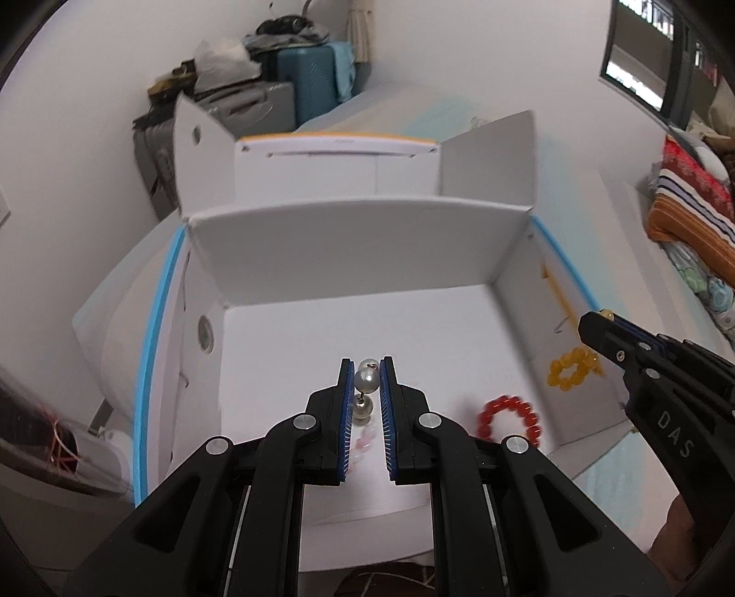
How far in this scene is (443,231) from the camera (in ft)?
0.835

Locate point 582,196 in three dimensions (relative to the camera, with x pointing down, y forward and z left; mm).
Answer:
(-317, 619, -654)

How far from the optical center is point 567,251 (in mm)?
427

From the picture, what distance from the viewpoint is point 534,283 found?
25.7cm

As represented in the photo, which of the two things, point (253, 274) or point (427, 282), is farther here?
point (427, 282)

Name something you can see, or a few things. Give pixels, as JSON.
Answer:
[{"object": "red bead bracelet", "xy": [509, 420]}]

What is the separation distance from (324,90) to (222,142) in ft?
2.350

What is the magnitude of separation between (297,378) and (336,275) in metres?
0.105

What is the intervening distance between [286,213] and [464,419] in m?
0.235

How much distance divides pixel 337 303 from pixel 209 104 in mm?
601

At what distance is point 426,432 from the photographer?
7.1 centimetres

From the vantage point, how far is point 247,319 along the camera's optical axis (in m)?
0.275

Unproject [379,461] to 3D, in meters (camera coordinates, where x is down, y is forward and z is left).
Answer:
(0.131, 0.207, -0.012)

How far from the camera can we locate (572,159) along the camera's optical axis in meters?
0.779

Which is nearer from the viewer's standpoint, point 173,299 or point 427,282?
point 173,299

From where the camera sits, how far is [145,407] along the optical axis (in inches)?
4.31

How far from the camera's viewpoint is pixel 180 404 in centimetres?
15.0

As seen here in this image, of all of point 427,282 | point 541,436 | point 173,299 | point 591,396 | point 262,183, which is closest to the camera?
point 173,299
